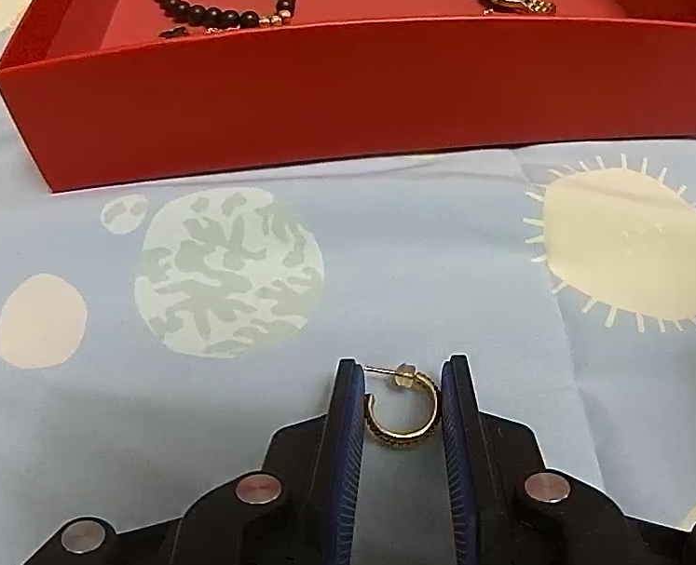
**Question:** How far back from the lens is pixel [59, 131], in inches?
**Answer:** 5.8 in

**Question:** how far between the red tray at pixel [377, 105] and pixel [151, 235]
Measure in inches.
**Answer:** 2.9 in

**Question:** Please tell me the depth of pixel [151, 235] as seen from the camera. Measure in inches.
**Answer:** 6.1 in

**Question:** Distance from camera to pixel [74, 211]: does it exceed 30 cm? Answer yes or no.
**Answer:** No

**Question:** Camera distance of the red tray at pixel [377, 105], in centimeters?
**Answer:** 15.6 cm

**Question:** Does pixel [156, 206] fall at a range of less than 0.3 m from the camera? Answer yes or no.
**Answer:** Yes

